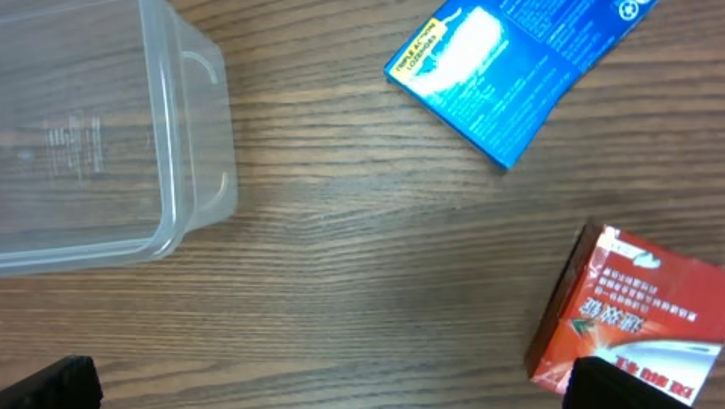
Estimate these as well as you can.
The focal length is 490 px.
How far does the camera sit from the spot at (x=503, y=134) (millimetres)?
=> It's 248 millimeters away.
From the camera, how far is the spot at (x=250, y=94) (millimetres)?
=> About 293 millimeters from the camera.
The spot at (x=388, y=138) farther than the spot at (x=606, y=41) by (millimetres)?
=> It's 46 millimeters deeper.
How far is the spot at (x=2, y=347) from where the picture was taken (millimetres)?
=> I'd say 326 millimeters.
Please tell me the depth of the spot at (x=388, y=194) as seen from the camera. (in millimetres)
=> About 286 millimeters.
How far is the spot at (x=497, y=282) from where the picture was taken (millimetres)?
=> About 280 millimeters from the camera.
